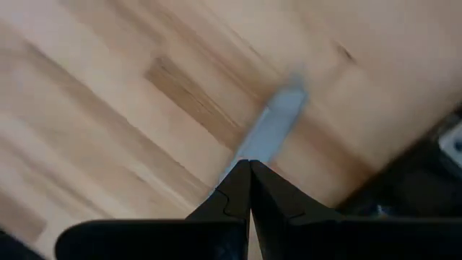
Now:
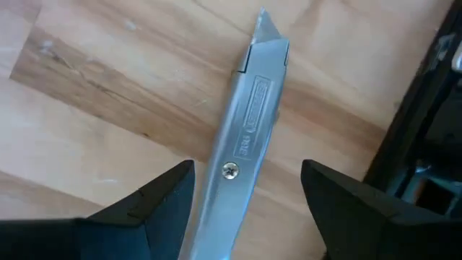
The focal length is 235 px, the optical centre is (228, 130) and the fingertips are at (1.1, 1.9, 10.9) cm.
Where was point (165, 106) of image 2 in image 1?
[219, 111]
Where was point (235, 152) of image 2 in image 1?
[252, 153]
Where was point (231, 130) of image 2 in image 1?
[252, 138]
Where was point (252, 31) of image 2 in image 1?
[283, 74]
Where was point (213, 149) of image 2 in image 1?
[239, 145]
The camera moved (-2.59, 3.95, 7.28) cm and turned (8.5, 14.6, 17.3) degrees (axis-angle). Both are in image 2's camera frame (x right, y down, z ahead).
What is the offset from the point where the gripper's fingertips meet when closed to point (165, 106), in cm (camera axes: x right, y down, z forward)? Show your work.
Same point in image 1: (219, 111)
Lens distortion: small
With the camera's turn undone = (219, 111) rotated by (-8.5, -14.6, -17.3) degrees = (158, 159)
Shift in y = 159 − 106 = 53 px
Pixels from centre = 159 − 130 = 29 px
Depth = (focal length × move down − pixels from centre × move ahead) / shift = (235 × 3.95 − 29 × 7.28) / 53 = (928.25 − 211.12) / 53 = 717.13 / 53 = 13.5 cm
Right of the camera = (x − centre x) × depth / focal length = (165 − 228) × 13.5 / 235 = -3.6 cm
Down from the camera = (y − centre y) × depth / focal length = (106 − 130) × 13.5 / 235 = -1.4 cm
Offset = (right, down, depth) − fingertips = (-3.6, -1.4, 13.5) − (1.1, 1.9, 10.9) = (-4.7, -3.3, 2.6) cm
If I closed now, would that point be between the fingertips? no
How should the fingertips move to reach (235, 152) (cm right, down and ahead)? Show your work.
Same point in image 1: (252, 153)
Lens distortion: small
With the camera's turn undone = (252, 153) rotated by (-8.5, -14.6, -17.3) degrees = (204, 189)
Shift in y = 189 − 152 = 37 px
Pixels from centre = 189 − 130 = 59 px
Depth = (focal length × move down − pixels from centre × move ahead) / shift = (235 × 3.95 − 59 × 7.28) / 37 = (928.25 − 429.52) / 37 = 498.73 / 37 = 13.5 cm
Right of the camera = (x − centre x) × depth / focal length = (235 − 228) × 13.5 / 235 = 0.4 cm
Down from the camera = (y − centre y) × depth / focal length = (152 − 130) × 13.5 / 235 = 1.3 cm
Offset = (right, down, depth) − fingertips = (0.4, 1.3, 13.5) − (1.1, 1.9, 10.9) = (-0.7, -0.6, 2.6) cm
If I closed now, would that point be between the fingertips? no
